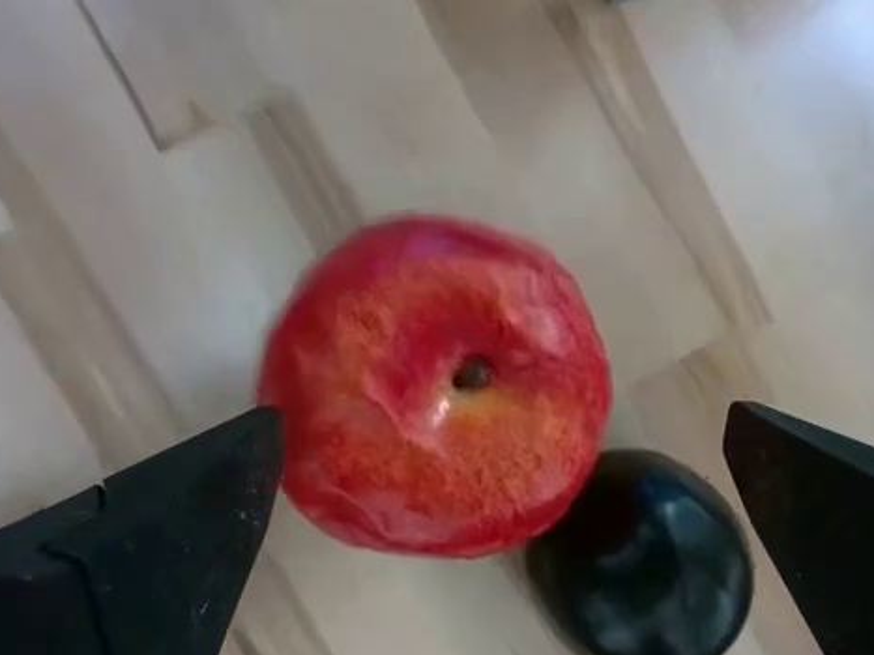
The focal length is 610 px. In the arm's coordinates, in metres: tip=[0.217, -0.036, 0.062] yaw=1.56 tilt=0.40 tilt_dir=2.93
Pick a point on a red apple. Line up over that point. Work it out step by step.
Red apple: pixel (435, 390)
Going straight down, the gripper lands at: (515, 433)
Gap right in the image ≈ -0.015 m
Gap up in the image ≈ 0.008 m
Image right, in the arm's axes = (cos(yaw), sin(yaw)) = (cos(1.56), sin(1.56)) = (0.011, 1.000)
Image up, in the arm's axes = (-sin(yaw), cos(yaw)) = (-1.000, 0.011)
Move = gap right × image right + gap up × image up = -0.015 × (0.011, 1.000) + 0.008 × (-1.000, 0.011) = (-0.008, -0.015) m
Target = tip + move = (0.217, -0.036) + (-0.008, -0.015) = (0.209, -0.051) m
Distance to move = √((-0.008)² + (-0.015)²) = 0.017 m
Lined up already (within 0.02 m)? 0.017 < 0.02, so yes
